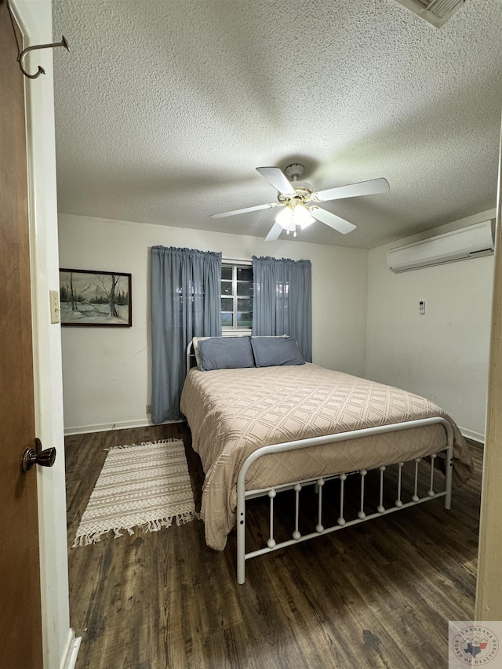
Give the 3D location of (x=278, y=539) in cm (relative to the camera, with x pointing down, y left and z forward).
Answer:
(120, -16, 151)

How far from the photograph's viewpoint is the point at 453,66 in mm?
1158

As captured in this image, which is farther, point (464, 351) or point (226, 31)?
point (464, 351)

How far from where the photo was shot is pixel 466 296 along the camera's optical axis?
2.87 meters

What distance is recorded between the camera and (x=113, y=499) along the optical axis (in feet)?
5.97

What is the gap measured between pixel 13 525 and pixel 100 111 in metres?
1.90

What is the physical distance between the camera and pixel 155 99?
1358 mm

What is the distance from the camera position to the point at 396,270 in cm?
364

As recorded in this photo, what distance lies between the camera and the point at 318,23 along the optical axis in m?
1.00

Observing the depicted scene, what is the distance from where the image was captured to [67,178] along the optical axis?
2109mm

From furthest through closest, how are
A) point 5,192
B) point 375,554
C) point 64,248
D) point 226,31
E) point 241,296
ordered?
point 241,296
point 64,248
point 375,554
point 226,31
point 5,192

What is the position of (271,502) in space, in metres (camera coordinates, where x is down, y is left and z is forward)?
(0.83, -0.10, 1.28)

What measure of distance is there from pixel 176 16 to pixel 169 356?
275 centimetres

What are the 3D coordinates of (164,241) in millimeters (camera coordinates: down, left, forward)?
(-1140, 1067, 3174)

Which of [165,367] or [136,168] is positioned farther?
[165,367]

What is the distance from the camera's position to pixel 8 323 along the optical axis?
62 cm

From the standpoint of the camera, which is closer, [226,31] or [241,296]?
[226,31]

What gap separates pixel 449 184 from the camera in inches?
86.7

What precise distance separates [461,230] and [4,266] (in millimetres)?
3674

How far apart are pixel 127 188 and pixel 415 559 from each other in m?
3.31

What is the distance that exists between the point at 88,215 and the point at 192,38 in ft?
7.86

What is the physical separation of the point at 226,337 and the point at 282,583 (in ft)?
7.76

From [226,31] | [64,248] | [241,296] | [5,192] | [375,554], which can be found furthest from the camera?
[241,296]
